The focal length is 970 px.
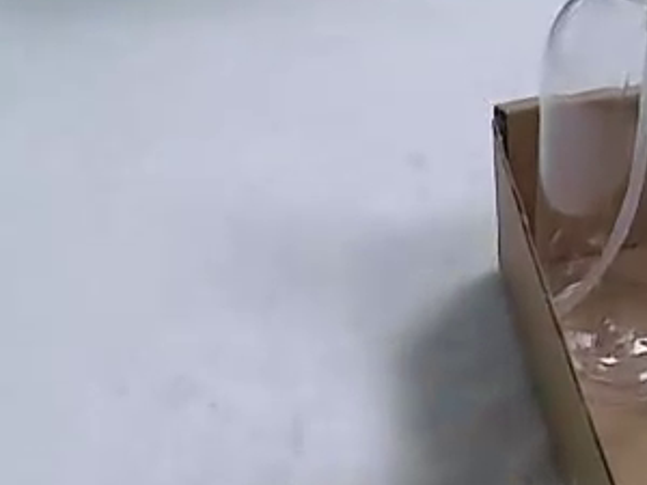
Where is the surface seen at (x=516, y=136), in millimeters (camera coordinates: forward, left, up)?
(225, -44, 24)

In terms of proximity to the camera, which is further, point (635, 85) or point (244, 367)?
point (244, 367)

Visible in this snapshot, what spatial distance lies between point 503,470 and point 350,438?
1.49 inches

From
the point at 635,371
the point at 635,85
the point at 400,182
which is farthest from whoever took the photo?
the point at 400,182

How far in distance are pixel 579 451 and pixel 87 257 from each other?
0.548ft

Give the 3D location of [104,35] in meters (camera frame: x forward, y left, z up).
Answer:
(0.375, 0.079, 0.075)

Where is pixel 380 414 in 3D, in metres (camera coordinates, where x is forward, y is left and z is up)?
(0.234, -0.014, -0.042)

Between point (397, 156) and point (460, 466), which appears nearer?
point (460, 466)

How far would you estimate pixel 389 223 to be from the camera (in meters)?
0.28

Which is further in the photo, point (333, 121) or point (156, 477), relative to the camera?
point (333, 121)

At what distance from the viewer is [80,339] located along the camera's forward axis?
27.0 cm

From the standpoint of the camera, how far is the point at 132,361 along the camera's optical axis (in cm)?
26.1

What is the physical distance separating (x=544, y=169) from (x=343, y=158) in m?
0.11

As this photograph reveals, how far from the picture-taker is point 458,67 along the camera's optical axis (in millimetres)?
325

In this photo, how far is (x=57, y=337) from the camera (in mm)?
273

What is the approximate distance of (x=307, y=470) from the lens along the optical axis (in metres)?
0.23

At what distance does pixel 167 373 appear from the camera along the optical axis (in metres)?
0.26

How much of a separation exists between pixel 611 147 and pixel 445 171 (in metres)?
0.12

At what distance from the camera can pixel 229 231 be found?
29.0 centimetres

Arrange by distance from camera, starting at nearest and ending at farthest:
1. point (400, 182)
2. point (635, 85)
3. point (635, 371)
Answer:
point (635, 85) < point (635, 371) < point (400, 182)

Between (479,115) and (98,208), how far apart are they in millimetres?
121

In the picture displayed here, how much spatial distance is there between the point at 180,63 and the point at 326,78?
5.6cm

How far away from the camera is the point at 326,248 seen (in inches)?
10.93
